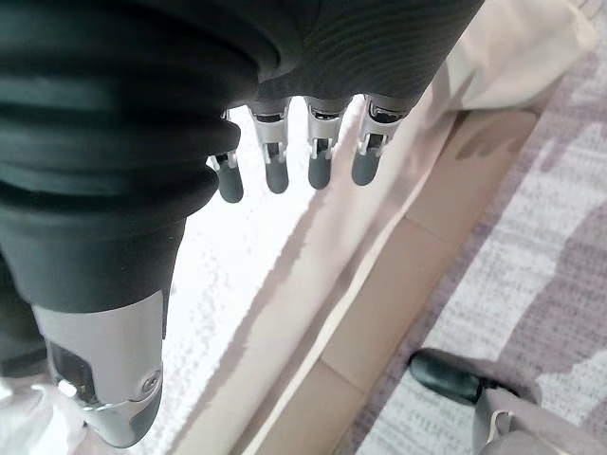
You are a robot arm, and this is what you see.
the surface at x=181, y=226 range from camera: 6.7 cm
the surface at x=376, y=99 range from camera: 10.5 cm
the surface at x=424, y=242 range from camera: 37.3 cm
the surface at x=418, y=140 range from camera: 35.6 cm
the surface at x=379, y=435 range from camera: 52.0 cm
the surface at x=336, y=227 range from camera: 29.8 cm
estimated depth of the surface at x=481, y=95: 37.1 cm
